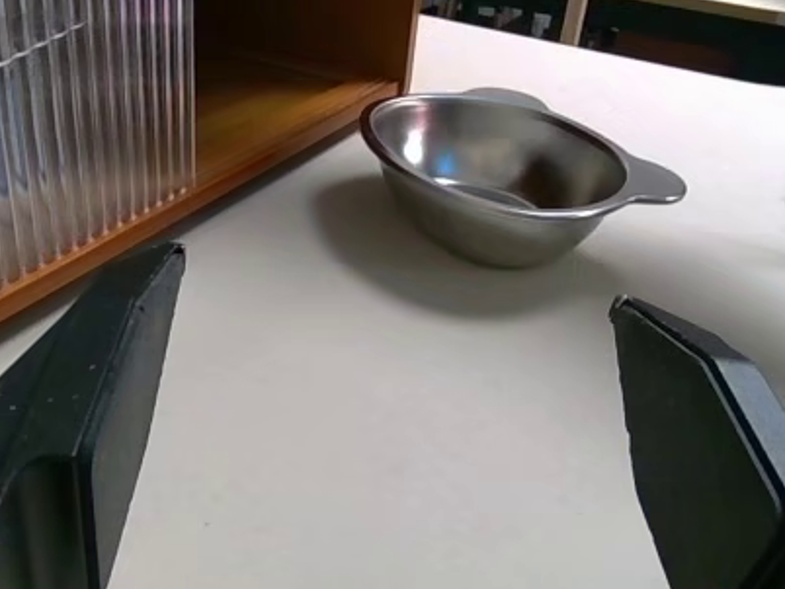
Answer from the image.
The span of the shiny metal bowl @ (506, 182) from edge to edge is 0.124 meters.
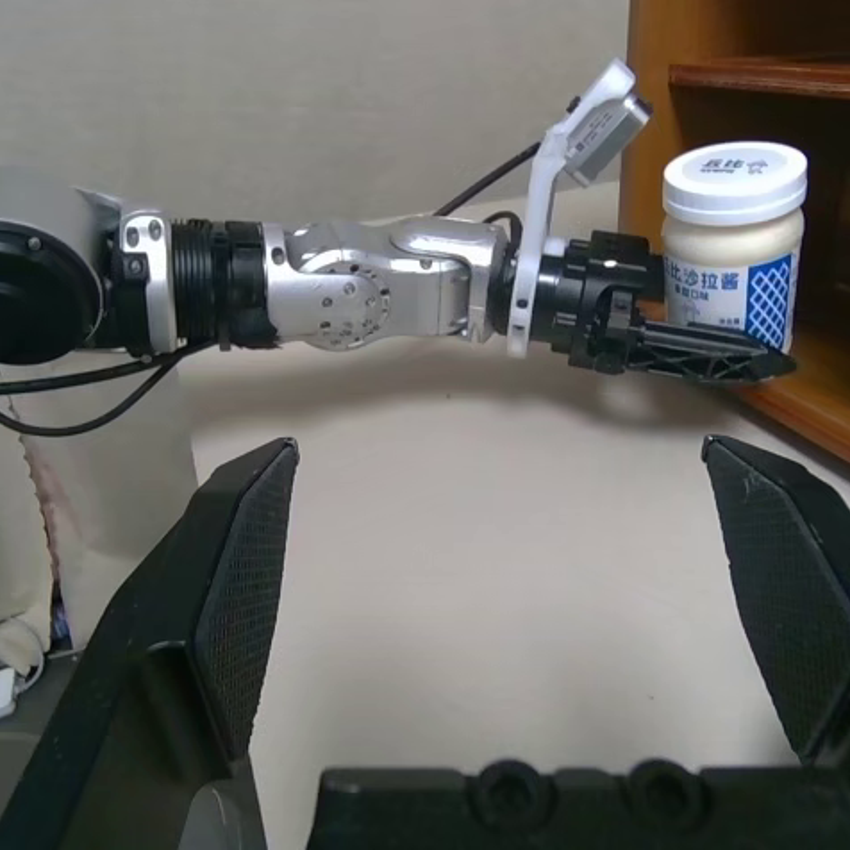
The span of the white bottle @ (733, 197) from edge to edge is 0.055 meters.
